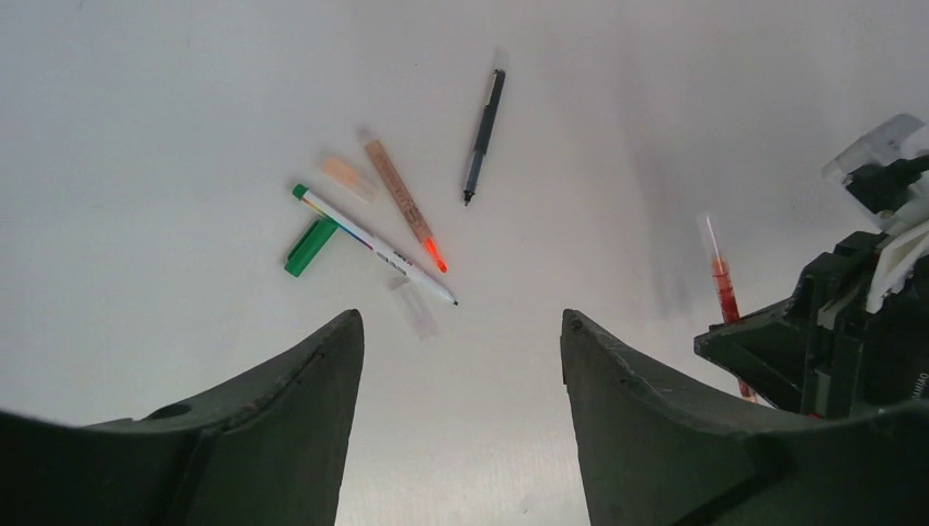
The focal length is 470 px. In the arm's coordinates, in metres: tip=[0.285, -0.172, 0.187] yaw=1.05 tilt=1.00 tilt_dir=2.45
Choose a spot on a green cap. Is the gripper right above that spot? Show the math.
Green cap: at (320, 230)
Spot straight below the gripper: (399, 315)
Error right in the picture ≈ -0.053 m
Error up in the picture ≈ 0.056 m
Picture right, in the arm's axes = (cos(yaw), sin(yaw)) = (cos(1.05), sin(1.05)) = (0.498, 0.867)
Picture up, in the arm's axes = (-sin(yaw), cos(yaw)) = (-0.867, 0.498)
Move = error right · picture right + error up · picture up = -0.053 · (0.498, 0.867) + 0.056 · (-0.867, 0.498) = (-0.075, -0.018) m
Target = tip + move = (0.285, -0.172) + (-0.075, -0.018) = (0.210, -0.190) m
Distance to move = √((-0.075)² + (-0.018)²) = 0.077 m
Lined up (within 0.02 m)? 0.077 ≥ 0.02, so no
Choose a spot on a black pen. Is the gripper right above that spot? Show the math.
Black pen: at (492, 106)
Spot straight below the gripper: (399, 315)
Error right in the picture ≈ 0.066 m
Error up in the picture ≈ 0.152 m
Picture right, in the arm's axes = (cos(yaw), sin(yaw)) = (cos(1.05), sin(1.05)) = (0.498, 0.867)
Picture up, in the arm's axes = (-sin(yaw), cos(yaw)) = (-0.867, 0.498)
Move = error right · picture right + error up · picture up = 0.066 · (0.498, 0.867) + 0.152 · (-0.867, 0.498) = (-0.099, 0.133) m
Target = tip + move = (0.285, -0.172) + (-0.099, 0.133) = (0.186, -0.039) m
Distance to move = √((-0.099)² + 0.133²) = 0.166 m
Lined up (within 0.02 m)? 0.166 ≥ 0.02, so no
